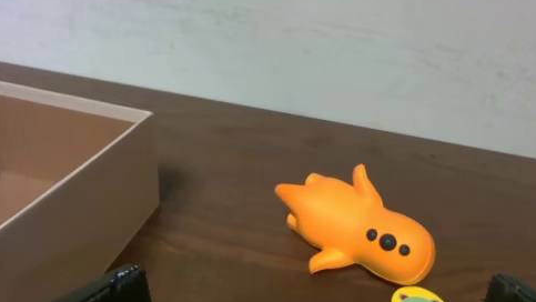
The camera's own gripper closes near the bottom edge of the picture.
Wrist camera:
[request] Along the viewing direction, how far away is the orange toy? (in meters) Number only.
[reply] 0.303
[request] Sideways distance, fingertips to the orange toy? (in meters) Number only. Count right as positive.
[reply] 0.040
